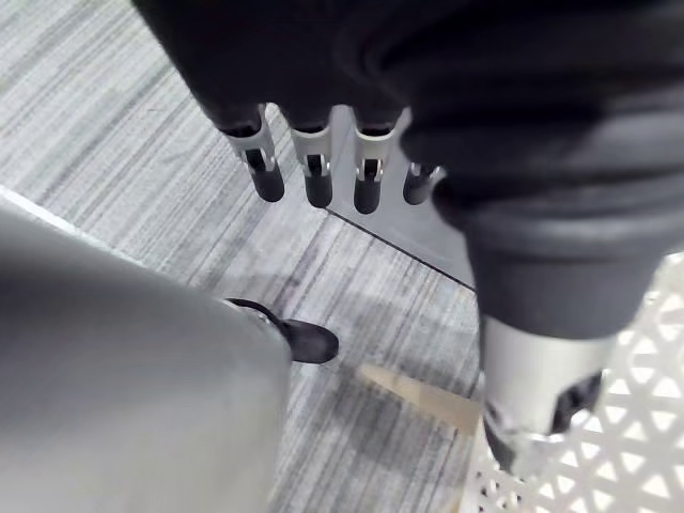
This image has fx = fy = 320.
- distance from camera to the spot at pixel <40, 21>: 61.1 cm
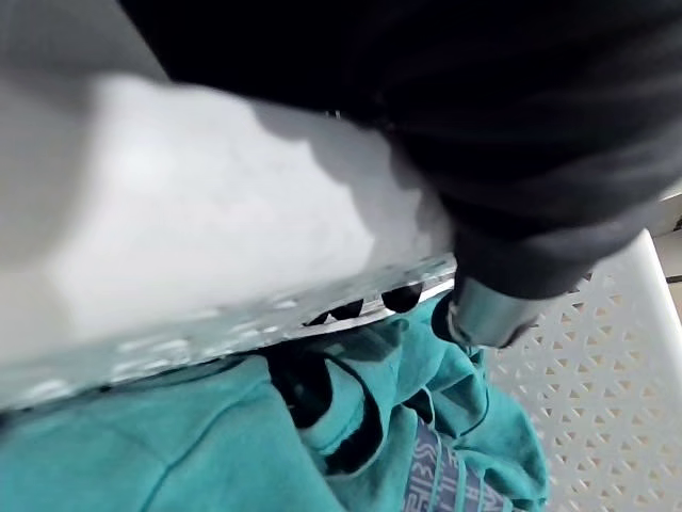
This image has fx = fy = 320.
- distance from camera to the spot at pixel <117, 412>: 9.7 cm
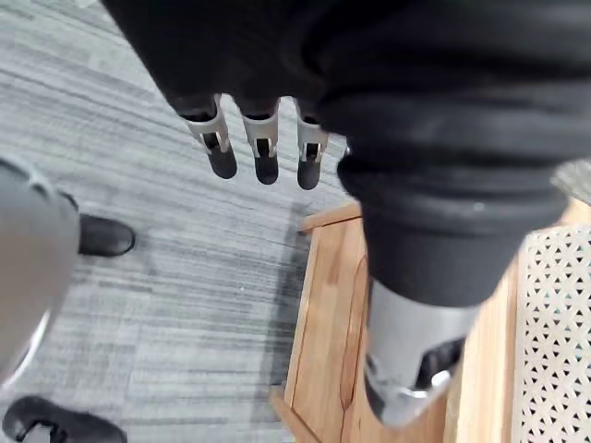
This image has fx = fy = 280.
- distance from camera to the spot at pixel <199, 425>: 54.4 cm
